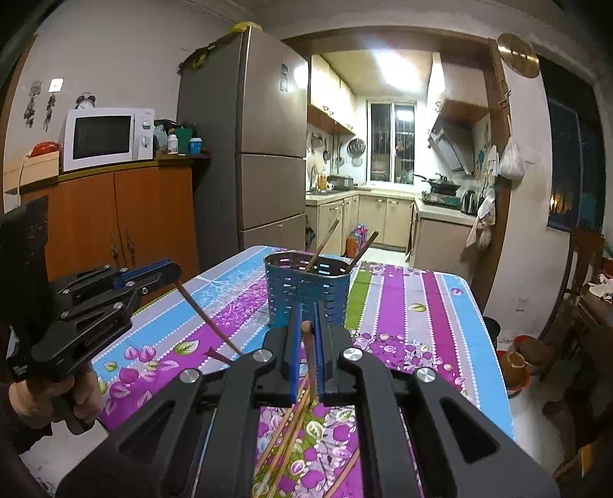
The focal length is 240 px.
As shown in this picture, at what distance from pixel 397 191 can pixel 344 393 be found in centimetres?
347.3

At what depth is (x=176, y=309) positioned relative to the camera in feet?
1.561

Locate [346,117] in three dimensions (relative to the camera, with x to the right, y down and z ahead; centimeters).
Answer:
(51.4, -180.4, 271.1)

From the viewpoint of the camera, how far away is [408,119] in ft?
9.681

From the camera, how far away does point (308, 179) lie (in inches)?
110.19

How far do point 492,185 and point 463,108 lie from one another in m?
0.707

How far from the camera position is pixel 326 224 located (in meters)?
2.111

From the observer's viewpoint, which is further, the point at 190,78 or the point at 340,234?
the point at 340,234

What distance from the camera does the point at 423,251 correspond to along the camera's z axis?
161.2 centimetres

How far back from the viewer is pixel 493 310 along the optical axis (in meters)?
1.211

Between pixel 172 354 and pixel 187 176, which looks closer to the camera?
pixel 172 354

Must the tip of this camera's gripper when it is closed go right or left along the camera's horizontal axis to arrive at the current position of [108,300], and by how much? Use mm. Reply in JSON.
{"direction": "left", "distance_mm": 135}

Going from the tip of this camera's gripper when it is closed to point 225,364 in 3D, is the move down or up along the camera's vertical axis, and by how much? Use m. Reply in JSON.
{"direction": "down", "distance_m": 0.146}

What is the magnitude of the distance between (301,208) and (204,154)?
666 millimetres

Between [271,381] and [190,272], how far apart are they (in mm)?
1173

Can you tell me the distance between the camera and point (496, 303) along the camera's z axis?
119.2cm

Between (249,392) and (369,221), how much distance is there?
10.661 feet

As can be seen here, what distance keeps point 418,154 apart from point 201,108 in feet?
10.250

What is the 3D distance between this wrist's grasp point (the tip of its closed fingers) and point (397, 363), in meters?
0.299

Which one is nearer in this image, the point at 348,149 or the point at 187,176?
the point at 187,176

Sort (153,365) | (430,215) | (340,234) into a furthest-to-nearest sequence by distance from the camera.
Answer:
(340,234)
(430,215)
(153,365)

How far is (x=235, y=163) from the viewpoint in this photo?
956 millimetres

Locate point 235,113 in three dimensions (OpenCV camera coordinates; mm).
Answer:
(-326, -627, 885)

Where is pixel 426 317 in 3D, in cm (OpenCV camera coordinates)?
(26.4, 14.2, 46.0)

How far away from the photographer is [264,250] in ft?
2.838

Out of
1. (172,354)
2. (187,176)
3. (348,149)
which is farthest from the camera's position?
(348,149)

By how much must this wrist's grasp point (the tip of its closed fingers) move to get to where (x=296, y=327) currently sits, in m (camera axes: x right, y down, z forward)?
(-0.006, -0.004, -0.031)
